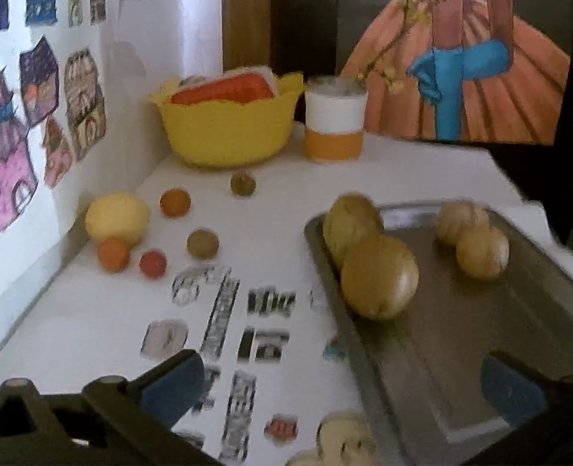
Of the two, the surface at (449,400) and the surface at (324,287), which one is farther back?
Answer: The surface at (324,287)
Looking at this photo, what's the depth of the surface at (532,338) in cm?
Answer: 27.4 centimetres
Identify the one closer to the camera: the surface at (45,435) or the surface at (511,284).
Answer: The surface at (45,435)
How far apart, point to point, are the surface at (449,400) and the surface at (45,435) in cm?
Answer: 23.4 centimetres
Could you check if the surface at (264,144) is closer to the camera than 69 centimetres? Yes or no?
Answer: Yes
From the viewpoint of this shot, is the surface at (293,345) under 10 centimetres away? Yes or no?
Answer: No
